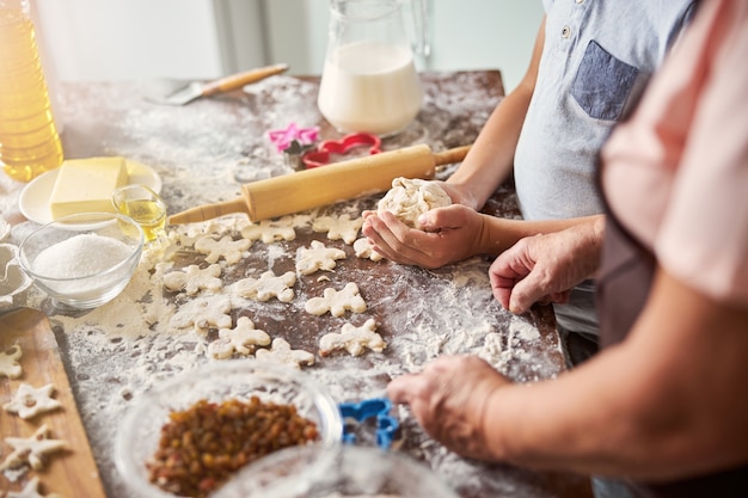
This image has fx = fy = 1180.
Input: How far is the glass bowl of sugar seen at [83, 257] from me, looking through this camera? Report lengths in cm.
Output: It's 135.4 centimetres away.
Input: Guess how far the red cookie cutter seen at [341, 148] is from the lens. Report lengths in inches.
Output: I'd estimate 64.0 inches.
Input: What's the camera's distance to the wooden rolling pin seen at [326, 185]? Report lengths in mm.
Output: I'd estimate 1501 millimetres.
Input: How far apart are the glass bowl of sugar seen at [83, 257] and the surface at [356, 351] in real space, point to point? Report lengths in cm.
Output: I'd say 33.8 centimetres.
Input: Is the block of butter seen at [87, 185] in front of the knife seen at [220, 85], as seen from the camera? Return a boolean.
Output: True
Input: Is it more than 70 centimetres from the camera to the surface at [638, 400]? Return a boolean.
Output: True
